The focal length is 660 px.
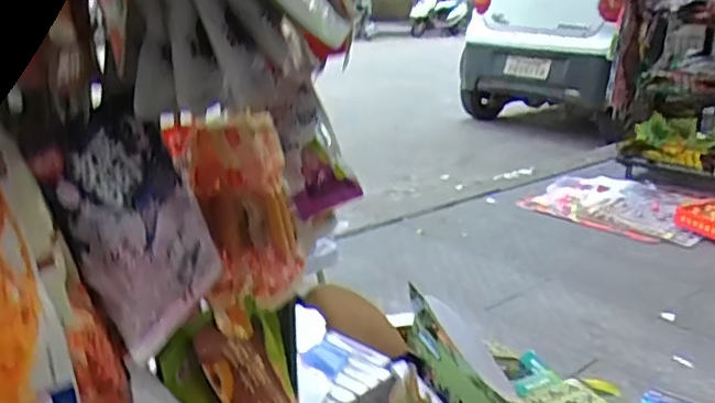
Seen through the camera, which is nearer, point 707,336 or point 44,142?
point 44,142

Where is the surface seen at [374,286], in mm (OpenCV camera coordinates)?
(49, 247, 1905)

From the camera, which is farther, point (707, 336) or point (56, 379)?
point (707, 336)

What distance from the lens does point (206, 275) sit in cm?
48.6

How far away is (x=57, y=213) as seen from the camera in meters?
0.375

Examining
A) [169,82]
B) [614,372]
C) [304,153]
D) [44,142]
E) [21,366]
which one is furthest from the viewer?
[614,372]

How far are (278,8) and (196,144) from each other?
13.6 cm

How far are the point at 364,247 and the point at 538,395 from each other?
3.461ft

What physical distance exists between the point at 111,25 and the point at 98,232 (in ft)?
0.407

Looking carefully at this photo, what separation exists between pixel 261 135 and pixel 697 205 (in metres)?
2.464

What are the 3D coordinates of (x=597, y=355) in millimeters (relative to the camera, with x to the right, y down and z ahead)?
(553, 353, 1510)

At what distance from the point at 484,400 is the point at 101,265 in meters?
0.678

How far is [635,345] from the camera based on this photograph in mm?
1549

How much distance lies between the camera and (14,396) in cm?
30.7

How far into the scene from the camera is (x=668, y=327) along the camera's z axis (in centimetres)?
165.6

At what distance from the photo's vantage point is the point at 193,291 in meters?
0.469

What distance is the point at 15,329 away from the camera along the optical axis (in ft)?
1.030

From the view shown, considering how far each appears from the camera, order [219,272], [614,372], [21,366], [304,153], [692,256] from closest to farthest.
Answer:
[21,366] → [219,272] → [304,153] → [614,372] → [692,256]

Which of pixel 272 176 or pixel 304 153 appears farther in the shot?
pixel 304 153

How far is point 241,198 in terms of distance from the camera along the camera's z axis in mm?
511

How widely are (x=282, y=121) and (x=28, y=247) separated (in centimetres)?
30.4

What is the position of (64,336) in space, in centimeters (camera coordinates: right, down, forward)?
(-14.9, 6.8, 33.3)

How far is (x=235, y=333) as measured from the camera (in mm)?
615
